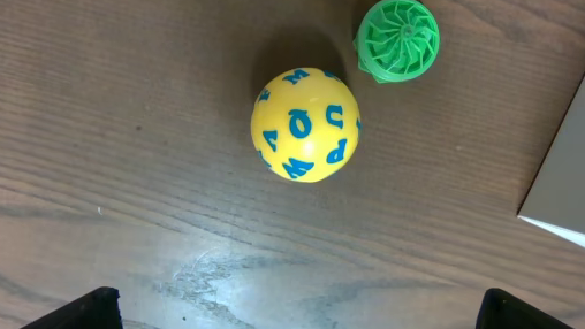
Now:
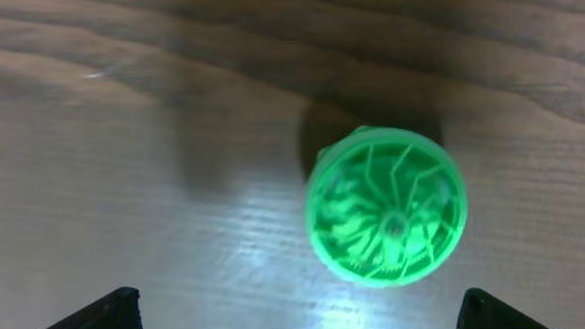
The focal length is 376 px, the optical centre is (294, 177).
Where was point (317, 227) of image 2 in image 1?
[366, 39]
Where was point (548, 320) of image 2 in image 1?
[476, 140]
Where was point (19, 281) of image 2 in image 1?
[165, 77]
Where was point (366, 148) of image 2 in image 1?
[394, 3]
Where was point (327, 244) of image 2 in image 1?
[370, 49]
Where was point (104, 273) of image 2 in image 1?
[223, 77]
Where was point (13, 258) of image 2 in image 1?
[166, 60]
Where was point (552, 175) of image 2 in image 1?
[479, 52]
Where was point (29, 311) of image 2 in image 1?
[166, 98]
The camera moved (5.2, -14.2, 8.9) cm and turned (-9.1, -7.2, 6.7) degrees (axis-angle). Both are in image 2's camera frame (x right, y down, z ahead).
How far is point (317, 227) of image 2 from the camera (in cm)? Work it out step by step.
Same point in image 1: (366, 39)
Lens distortion: small
With the camera's turn undone = (366, 39) rotated by (9.1, 7.2, -6.7) degrees = (402, -51)
Disparity in y = -51 − 227 = -278 px
Pixels from centre = -51 − 177 = -228 px
Depth = (focal length × move down − pixels from centre × move ahead) / disparity = (376 × (-14.2) − (-228) × 8.9) / (-278) = (-5339.2 − (-2029.2)) / (-278) = -3310 / (-278) = 11.9 cm
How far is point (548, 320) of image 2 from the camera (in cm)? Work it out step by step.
Same point in image 1: (476, 140)
Lens distortion: small
With the camera's turn undone = (476, 140) rotated by (9.1, 7.2, -6.7) degrees = (536, 46)
Disparity in y = 46 − 320 = -274 px
Pixels from centre = 46 − 177 = -131 px
Depth = (focal length × move down − pixels from centre × move ahead) / disparity = (376 × (-14.2) − (-131) × 8.9) / (-274) = (-5339.2 − (-1165.9)) / (-274) = -4173.3 / (-274) = 15.2 cm
